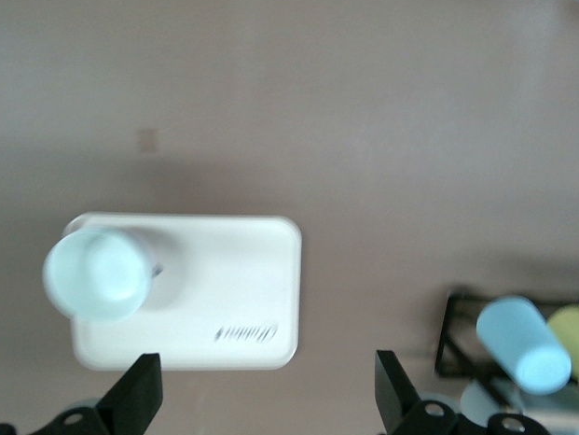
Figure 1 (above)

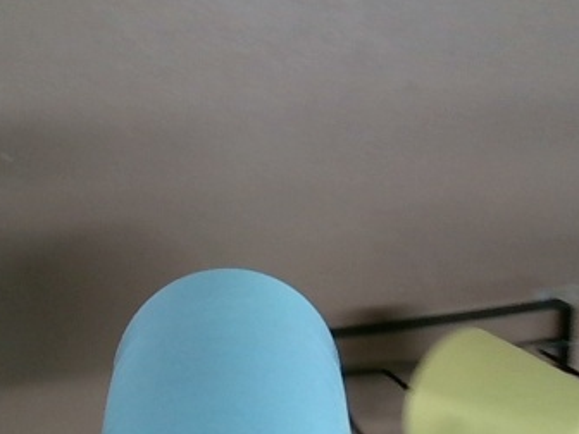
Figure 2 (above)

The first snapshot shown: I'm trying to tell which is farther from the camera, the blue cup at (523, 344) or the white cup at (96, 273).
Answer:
the white cup
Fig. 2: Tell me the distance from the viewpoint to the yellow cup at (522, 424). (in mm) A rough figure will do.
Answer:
about 285 mm
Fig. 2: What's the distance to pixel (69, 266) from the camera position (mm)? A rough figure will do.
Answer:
about 364 mm
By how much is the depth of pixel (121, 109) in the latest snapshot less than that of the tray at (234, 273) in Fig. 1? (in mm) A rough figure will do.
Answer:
145 mm
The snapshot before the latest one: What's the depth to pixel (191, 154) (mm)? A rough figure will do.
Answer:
about 467 mm
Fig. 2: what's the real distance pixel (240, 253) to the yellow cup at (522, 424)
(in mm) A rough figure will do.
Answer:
about 178 mm
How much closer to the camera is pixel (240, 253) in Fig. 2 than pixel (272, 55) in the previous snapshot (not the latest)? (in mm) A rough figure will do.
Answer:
60 mm
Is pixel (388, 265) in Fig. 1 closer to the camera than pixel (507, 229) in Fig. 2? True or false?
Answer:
false
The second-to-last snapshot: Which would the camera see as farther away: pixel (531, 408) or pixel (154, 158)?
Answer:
pixel (154, 158)
